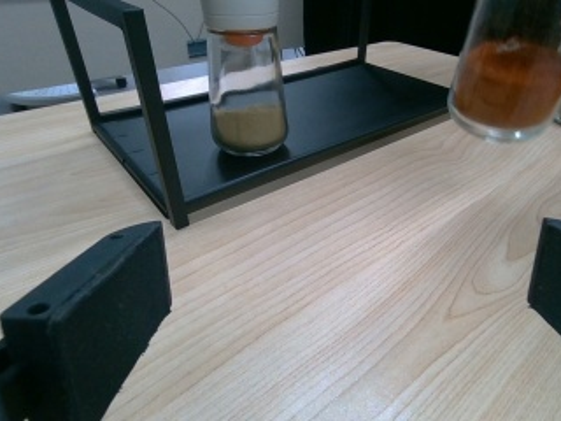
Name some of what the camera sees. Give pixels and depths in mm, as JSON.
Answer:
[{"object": "rack", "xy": [323, 106], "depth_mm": 474}]

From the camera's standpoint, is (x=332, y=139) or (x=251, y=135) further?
(x=332, y=139)

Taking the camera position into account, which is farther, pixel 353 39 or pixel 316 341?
pixel 353 39

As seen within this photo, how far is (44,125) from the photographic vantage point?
467 mm

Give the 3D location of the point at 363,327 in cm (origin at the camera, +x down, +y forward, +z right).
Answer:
(6.9, 22.2, 4.9)

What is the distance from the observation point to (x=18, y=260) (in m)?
0.276

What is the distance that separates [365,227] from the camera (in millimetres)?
299

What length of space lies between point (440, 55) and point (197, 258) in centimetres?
70.0

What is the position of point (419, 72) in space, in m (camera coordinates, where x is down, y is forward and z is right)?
(-0.237, 0.639, 0.241)

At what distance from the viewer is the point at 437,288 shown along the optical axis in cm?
24.5

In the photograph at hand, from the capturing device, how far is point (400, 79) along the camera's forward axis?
22.34 inches

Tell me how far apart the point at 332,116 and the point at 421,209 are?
0.179 m

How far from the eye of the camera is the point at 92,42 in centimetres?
143.9

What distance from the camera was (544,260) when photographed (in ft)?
0.295

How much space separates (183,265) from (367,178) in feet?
0.624

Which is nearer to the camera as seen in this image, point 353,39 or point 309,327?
point 309,327

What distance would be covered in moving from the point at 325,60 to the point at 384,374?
1.971 ft

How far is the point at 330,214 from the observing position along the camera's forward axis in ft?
1.025
